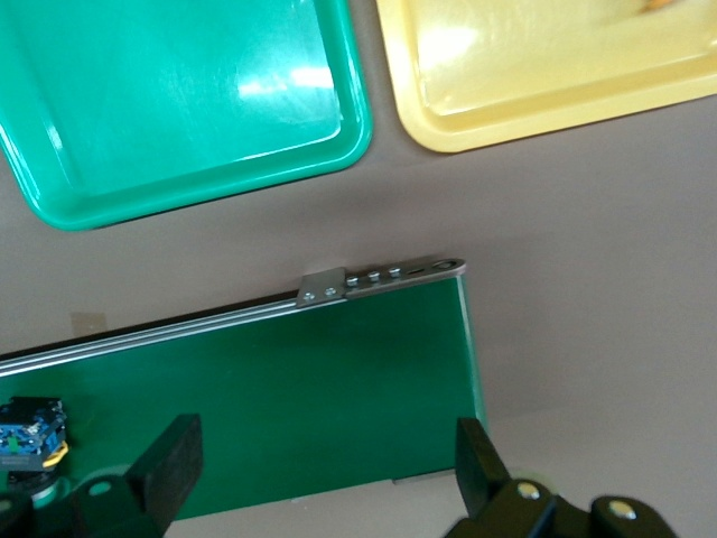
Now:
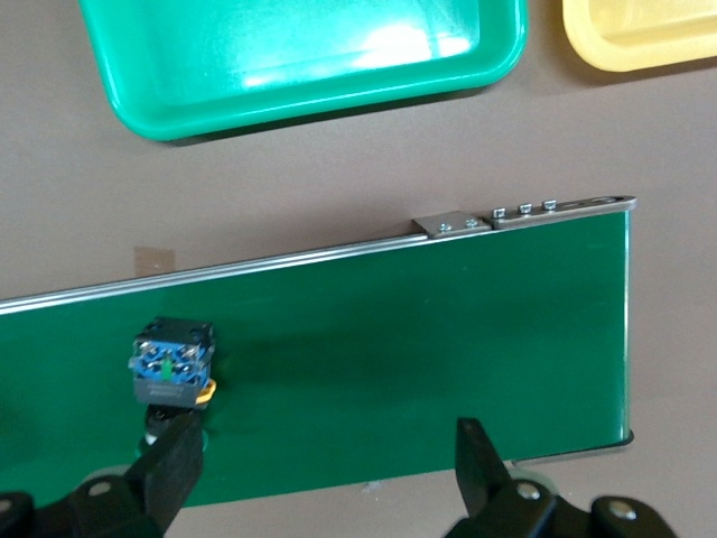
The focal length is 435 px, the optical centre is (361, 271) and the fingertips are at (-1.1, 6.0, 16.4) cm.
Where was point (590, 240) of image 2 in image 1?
[430, 301]
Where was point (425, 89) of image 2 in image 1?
[295, 174]
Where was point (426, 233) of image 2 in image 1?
[296, 300]
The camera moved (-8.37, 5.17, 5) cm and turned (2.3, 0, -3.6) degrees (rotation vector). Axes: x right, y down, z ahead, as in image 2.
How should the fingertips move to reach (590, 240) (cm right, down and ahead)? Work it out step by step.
Match in image 1: (430, 301)
Lens distortion: small
Corrected for the turn = (430, 301) rotated by (-2.3, 0, 3.6) degrees = (428, 323)
Shift in x = 428 − 590 = -162 px
Pixels from centre = 428 − 361 = 67 px
Depth = (focal length × move right − pixels from centre × move ahead) / shift = (435 × (-8.37) − 67 × 5) / (-162) = (-3640.95 − 335) / (-162) = -3975.95 / (-162) = 24.5 cm
Right of the camera ≈ 13.0 cm
Down from the camera ≈ -1.7 cm
Offset = (right, down, depth) − fingertips = (13.0, -1.7, 24.5) − (-1.1, 6.0, 16.4) = (14.1, -7.7, 8.1) cm
Between the fingers? no
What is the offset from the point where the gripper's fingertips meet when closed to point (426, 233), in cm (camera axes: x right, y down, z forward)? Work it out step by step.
Match in image 1: (296, 300)
Lens distortion: small
Corrected for the turn = (296, 300) rotated by (-2.3, 0, 3.6) degrees = (294, 313)
Shift in x = 294 − 426 = -132 px
Pixels from centre = 294 − 361 = -67 px
Depth = (focal length × move right − pixels from centre × move ahead) / shift = (435 × (-8.37) − (-67) × 5) / (-132) = (-3640.95 − (-335)) / (-132) = -3305.95 / (-132) = 25.0 cm
Right of the camera = (x − centre x) × depth / focal length = (426 − 361) × 25.0 / 435 = 3.7 cm
Down from the camera = (y − centre y) × depth / focal length = (233 − 271) × 25.0 / 435 = -2.2 cm
Offset = (right, down, depth) − fingertips = (3.7, -2.2, 25.0) − (-1.1, 6.0, 16.4) = (4.8, -8.2, 8.6) cm
Between the fingers? no
